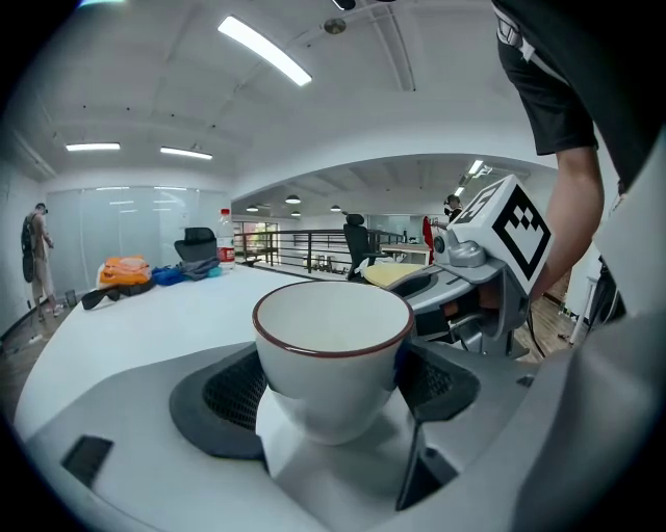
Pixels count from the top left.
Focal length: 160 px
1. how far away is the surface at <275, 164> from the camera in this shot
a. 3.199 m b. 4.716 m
a
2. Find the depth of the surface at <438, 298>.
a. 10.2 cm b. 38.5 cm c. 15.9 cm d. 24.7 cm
a
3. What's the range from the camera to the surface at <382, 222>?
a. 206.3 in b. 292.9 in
a
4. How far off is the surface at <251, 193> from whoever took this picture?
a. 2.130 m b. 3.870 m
b
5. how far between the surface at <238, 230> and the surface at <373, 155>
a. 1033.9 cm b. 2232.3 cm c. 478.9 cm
c
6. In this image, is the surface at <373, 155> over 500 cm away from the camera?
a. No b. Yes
a
